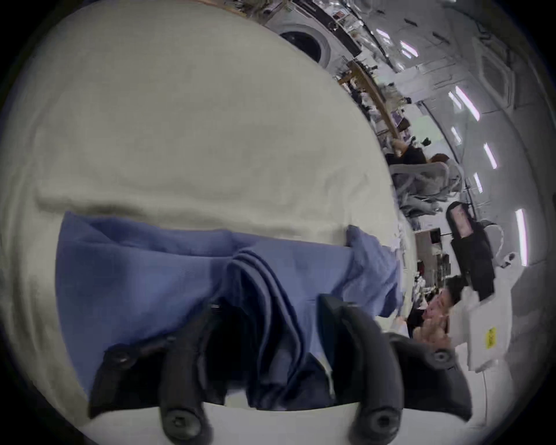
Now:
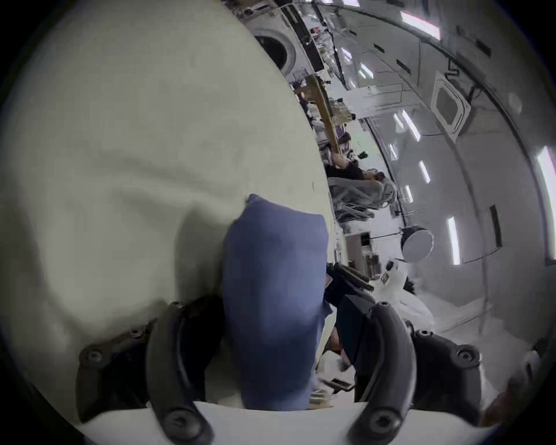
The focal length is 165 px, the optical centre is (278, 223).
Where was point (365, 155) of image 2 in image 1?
[428, 141]
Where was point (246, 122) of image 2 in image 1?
[266, 118]
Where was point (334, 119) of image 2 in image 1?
[388, 105]
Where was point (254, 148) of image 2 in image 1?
[277, 142]
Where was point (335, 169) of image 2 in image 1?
[397, 156]
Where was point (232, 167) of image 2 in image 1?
[245, 164]
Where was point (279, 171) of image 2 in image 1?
[314, 162]
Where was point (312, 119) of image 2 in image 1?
[368, 109]
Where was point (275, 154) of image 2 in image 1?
[309, 146]
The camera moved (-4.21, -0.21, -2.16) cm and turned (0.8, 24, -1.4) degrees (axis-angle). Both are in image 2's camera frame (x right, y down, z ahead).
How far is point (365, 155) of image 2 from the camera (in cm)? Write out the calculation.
Same point in image 1: (428, 141)
Lens distortion: too large to triangulate
Estimated depth ≈ 376.9 cm
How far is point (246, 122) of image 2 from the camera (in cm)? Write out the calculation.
Same point in image 1: (266, 118)
Lens distortion: too large to triangulate
Estimated depth ≈ 17.7 cm
